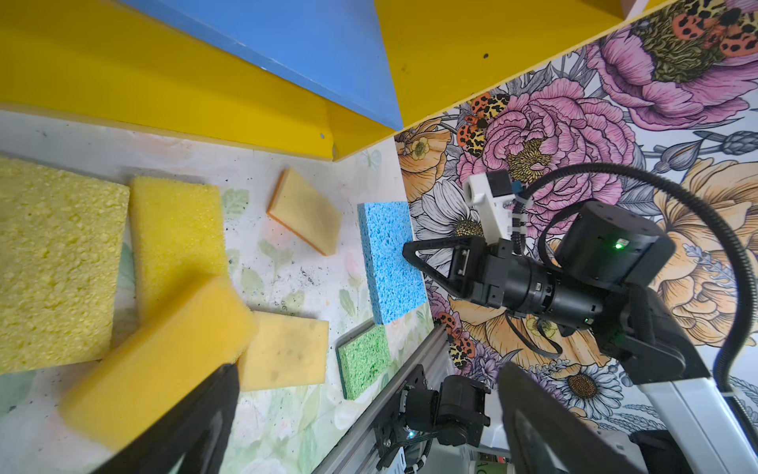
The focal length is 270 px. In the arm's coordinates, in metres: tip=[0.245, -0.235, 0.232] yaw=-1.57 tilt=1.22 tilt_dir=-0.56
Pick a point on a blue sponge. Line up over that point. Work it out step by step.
Blue sponge: pixel (387, 263)
Going straight down, the gripper lands at: (150, 377)
Offset right in the image ≈ 0.152 m
Offset up in the image ≈ 0.100 m
Image right, in the arm's axes = (cos(yaw), sin(yaw)) = (cos(-1.57), sin(-1.57)) = (0.001, -1.000)
Image up, in the arm's axes = (-sin(yaw), cos(yaw)) = (1.000, 0.001)
Move = offset right · image right + offset up · image up = 0.152 · (0.001, -1.000) + 0.100 · (1.000, 0.001) = (0.100, -0.152) m
Goal = tip + move = (0.245, -0.235) + (0.100, -0.152) = (0.345, -0.387) m
Length of the move = √(0.100² + (-0.152)²) = 0.182 m
Lined up to begin with (within 0.02 m)? 0.182 ≥ 0.02, so no
